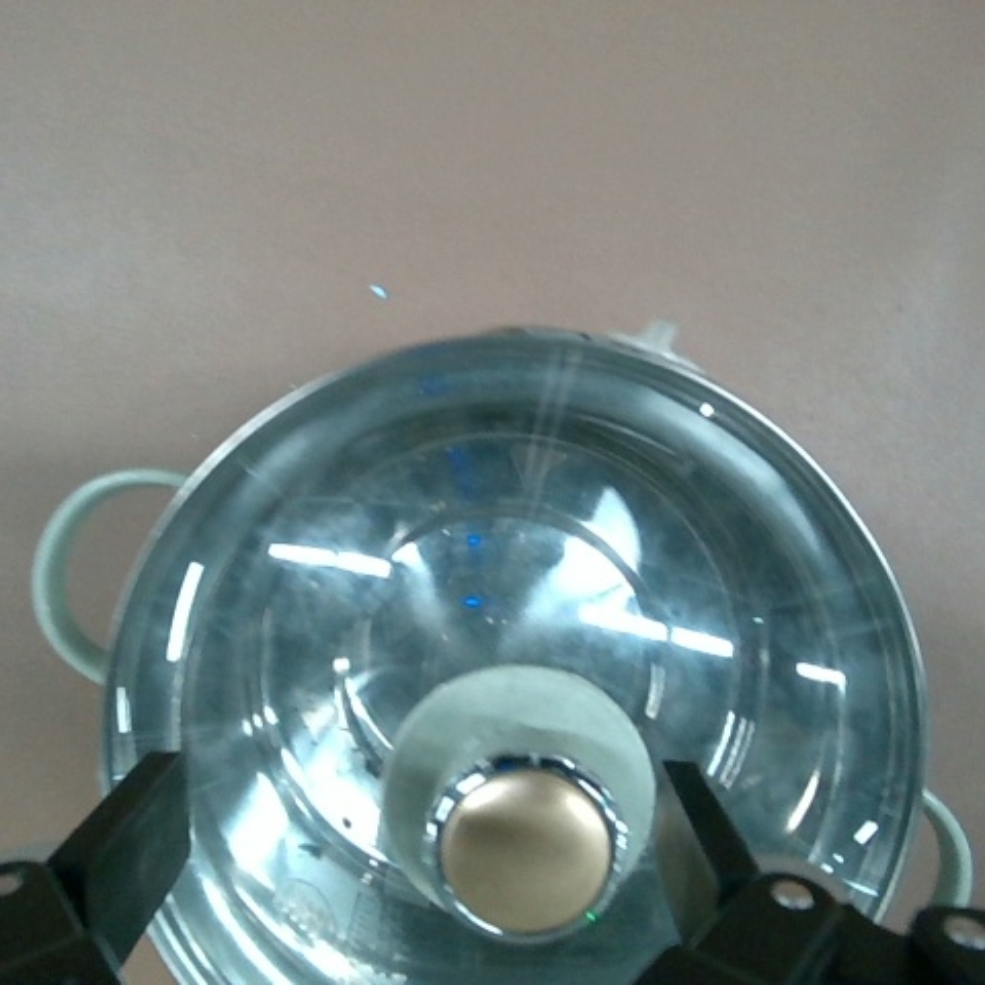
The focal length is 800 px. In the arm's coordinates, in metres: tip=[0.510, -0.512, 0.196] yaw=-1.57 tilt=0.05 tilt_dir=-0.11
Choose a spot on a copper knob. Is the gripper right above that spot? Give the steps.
Copper knob: pixel (526, 842)
Where the gripper would land: (425, 794)
Error right in the image: about 0.021 m
Error up in the image: about -0.008 m
Image right, in the arm's axes = (cos(yaw), sin(yaw)) = (cos(-1.57), sin(-1.57)) = (0.001, -1.000)
Image up, in the arm's axes = (-sin(yaw), cos(yaw)) = (1.000, 0.001)
Move = error right * image right + error up * image up = 0.021 * (0.001, -1.000) + (-0.008) * (1.000, 0.001) = (-0.008, -0.021) m
Goal = tip + move = (0.510, -0.512) + (-0.008, -0.021) = (0.502, -0.533) m
Distance to move = sqrt((-0.008)^2 + (-0.021)^2) = 0.022 m
Lined up (within 0.02 m)? 0.022 >= 0.02, so no
